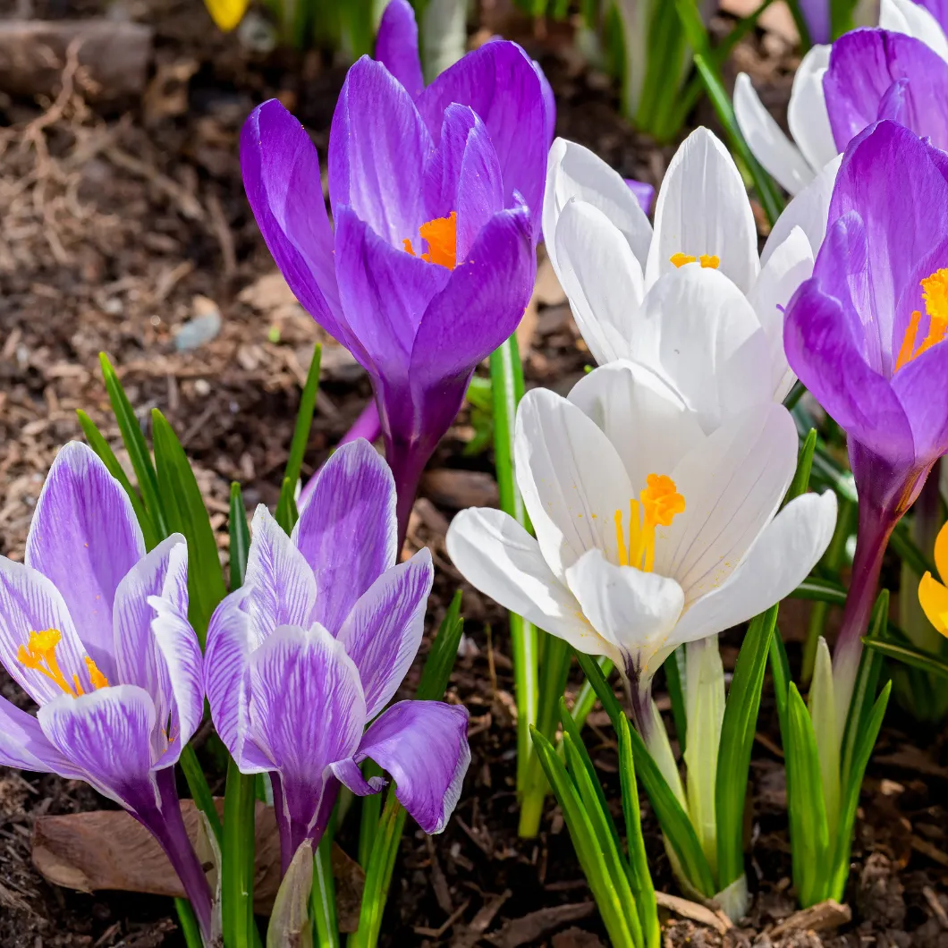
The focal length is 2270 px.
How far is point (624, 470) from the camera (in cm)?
30.8
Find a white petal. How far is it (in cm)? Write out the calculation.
Location: (727, 497)
Edge pixels: (680, 583), (779, 406)
Apparent size = √((779 - 680)² + (583 - 406)²) = 203 px
Physical size ≈ 2.7 cm
Distance from the camera = focal length · physical size / apparent size = 2270 · 2.7 / 203 = 30.2 cm
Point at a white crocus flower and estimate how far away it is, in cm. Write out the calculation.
Location: (642, 524)
Edge pixels: (446, 541), (835, 504)
Apparent size = √((835 - 446)² + (541 - 504)²) = 391 px
Physical size ≈ 5.2 cm
Distance from the camera = focal length · physical size / apparent size = 2270 · 5.2 / 391 = 30.2 cm
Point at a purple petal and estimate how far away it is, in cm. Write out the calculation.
Location: (293, 210)
Edge pixels: (261, 105), (349, 349)
Apparent size = √((349 - 261)² + (349 - 105)²) = 259 px
Physical size ≈ 3.6 cm
Distance from the camera = focal length · physical size / apparent size = 2270 · 3.6 / 259 = 31.6 cm
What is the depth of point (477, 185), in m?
0.313
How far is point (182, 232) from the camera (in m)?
0.514
